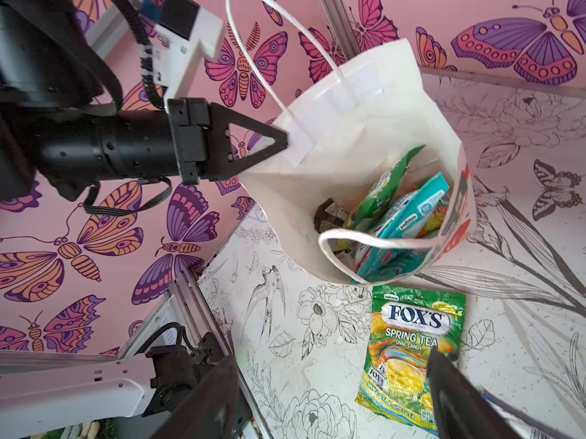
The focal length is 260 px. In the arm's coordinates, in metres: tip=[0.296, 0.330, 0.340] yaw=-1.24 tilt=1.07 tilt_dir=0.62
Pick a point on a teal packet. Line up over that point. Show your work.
Teal packet: pixel (415, 213)
Spot straight below the gripper: (442, 380)
Error right in the image ≈ 0.026 m (as if seen from straight overhead; perspective puts the point's pixel left of the landing spot)
Error up in the image ≈ 0.135 m
Image right, in the arm's axes = (cos(yaw), sin(yaw)) = (cos(-1.24), sin(-1.24)) = (0.325, -0.946)
Image up, in the arm's axes = (-sin(yaw), cos(yaw)) = (0.946, 0.325)
Move = error right × image right + error up × image up = 0.026 × (0.325, -0.946) + 0.135 × (0.946, 0.325) = (0.136, 0.019) m
New position = tip + move = (0.296, 0.330) + (0.136, 0.019) = (0.432, 0.349) m
Length of the move = √(0.136² + 0.019²) = 0.137 m
Lined up already (within 0.02 m)? 0.137 ≥ 0.02, so no
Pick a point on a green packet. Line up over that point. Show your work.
Green packet: pixel (384, 186)
Spot straight below the gripper: (442, 380)
Error right in the image ≈ -0.005 m
Error up in the image ≈ 0.191 m
Image right, in the arm's axes = (cos(yaw), sin(yaw)) = (cos(-1.24), sin(-1.24)) = (0.325, -0.946)
Image up, in the arm's axes = (-sin(yaw), cos(yaw)) = (0.946, 0.325)
Move = error right × image right + error up × image up = -0.005 × (0.325, -0.946) + 0.191 × (0.946, 0.325) = (0.179, 0.067) m
New position = tip + move = (0.296, 0.330) + (0.179, 0.067) = (0.475, 0.397) m
Length of the move = √(0.179² + 0.067²) = 0.191 m
Lined up already (within 0.02 m)? 0.191 ≥ 0.02, so no
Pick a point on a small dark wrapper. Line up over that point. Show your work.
Small dark wrapper: pixel (329, 212)
Spot straight below the gripper: (442, 380)
Error right in the image ≈ -0.109 m
Error up in the image ≈ 0.217 m
Image right, in the arm's axes = (cos(yaw), sin(yaw)) = (cos(-1.24), sin(-1.24)) = (0.325, -0.946)
Image up, in the arm's axes = (-sin(yaw), cos(yaw)) = (0.946, 0.325)
Move = error right × image right + error up × image up = -0.109 × (0.325, -0.946) + 0.217 × (0.946, 0.325) = (0.170, 0.174) m
New position = tip + move = (0.296, 0.330) + (0.170, 0.174) = (0.466, 0.504) m
Length of the move = √(0.170² + 0.174²) = 0.243 m
Lined up already (within 0.02 m)? 0.243 ≥ 0.02, so no
